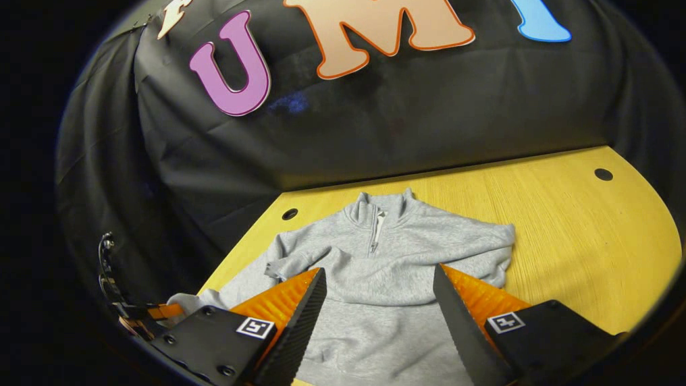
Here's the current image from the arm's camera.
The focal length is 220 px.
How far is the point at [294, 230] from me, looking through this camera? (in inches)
20.2 in.

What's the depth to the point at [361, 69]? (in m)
0.414 m.

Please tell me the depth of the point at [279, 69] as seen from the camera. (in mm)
450 mm.

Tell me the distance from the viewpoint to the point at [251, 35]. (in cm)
37.1 cm.

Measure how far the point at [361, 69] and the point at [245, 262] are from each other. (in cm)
60.2 cm.

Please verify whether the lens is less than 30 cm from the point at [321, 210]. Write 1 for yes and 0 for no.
0

